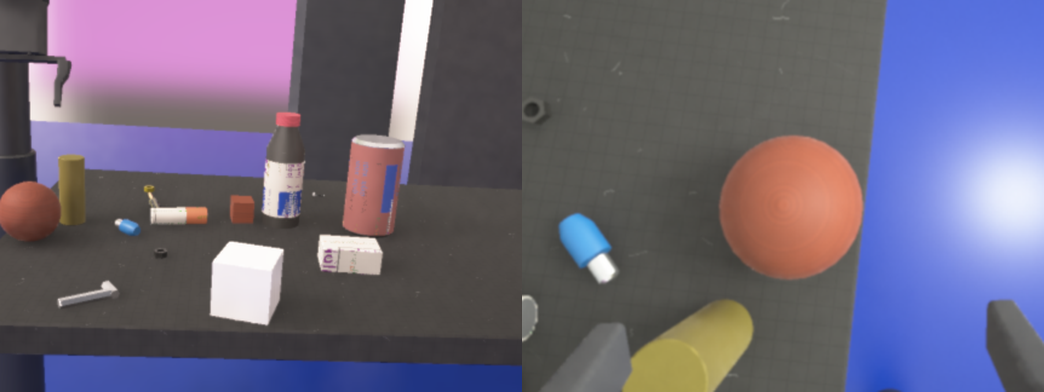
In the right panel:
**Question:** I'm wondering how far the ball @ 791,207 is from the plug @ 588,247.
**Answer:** It's about 119 millimetres.

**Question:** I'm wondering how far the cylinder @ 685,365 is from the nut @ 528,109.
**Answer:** It's about 178 millimetres.

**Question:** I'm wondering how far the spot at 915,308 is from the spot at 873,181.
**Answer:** It's about 249 millimetres.

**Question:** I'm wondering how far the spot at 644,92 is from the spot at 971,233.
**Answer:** It's about 783 millimetres.

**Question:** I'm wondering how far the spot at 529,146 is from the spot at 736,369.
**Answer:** It's about 164 millimetres.

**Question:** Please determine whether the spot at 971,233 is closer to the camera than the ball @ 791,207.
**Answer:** No

